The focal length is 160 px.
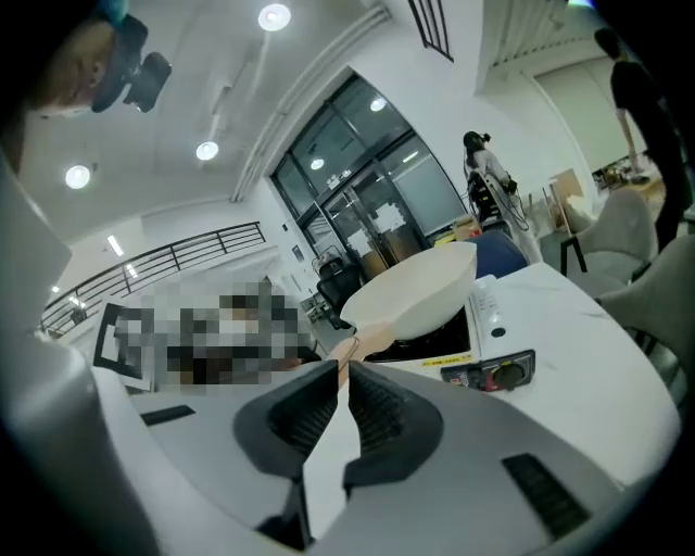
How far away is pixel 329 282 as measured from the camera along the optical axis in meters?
1.639

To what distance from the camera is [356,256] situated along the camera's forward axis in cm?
366.2

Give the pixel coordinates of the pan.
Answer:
[418, 288]

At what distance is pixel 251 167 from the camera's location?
11.571ft

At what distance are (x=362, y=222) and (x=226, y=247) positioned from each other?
349.9 centimetres

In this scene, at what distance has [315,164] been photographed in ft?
11.029

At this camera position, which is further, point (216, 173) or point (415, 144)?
point (216, 173)

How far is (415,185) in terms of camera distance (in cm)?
249.2

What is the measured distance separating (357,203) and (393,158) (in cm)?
111.0

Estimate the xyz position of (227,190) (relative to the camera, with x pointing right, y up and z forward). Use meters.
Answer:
(-3.595, 2.798, 4.032)

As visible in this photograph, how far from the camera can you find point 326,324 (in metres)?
3.665

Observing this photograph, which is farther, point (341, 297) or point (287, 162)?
point (287, 162)

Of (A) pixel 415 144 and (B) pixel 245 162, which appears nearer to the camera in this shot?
(A) pixel 415 144

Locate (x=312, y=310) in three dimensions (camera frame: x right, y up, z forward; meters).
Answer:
(-0.870, -0.763, 4.309)

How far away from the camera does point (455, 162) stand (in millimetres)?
1845

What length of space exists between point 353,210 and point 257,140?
287.6cm

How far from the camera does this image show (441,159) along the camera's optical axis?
76.35 inches

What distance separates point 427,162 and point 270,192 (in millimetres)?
3779
